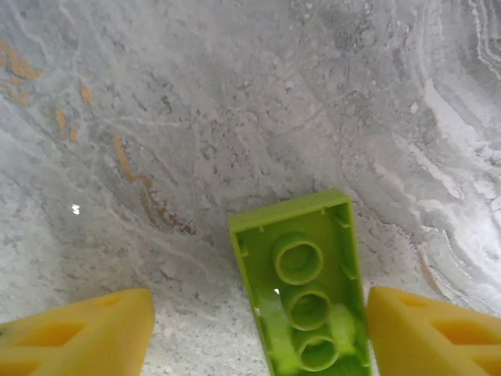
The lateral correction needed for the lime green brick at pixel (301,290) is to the right.
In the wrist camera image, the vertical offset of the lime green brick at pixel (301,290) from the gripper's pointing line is 0.8 centimetres up.
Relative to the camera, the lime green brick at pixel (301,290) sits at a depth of 8.8 centimetres.
